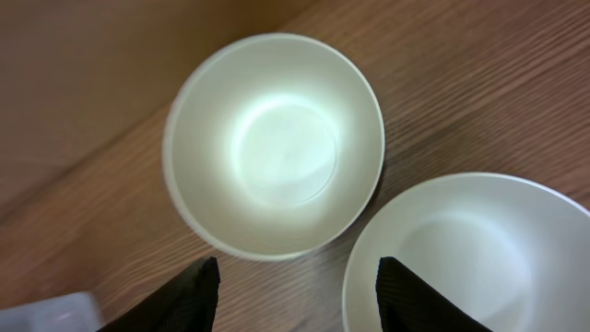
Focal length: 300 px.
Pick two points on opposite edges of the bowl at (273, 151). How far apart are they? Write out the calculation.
True size ≈ 17.0 cm
Opposite edges: (192, 228), (354, 65)
Apparent size = √((354 - 192)² + (228 - 65)²) = 230 px
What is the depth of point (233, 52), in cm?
23.6
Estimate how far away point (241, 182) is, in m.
0.291
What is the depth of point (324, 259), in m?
0.266
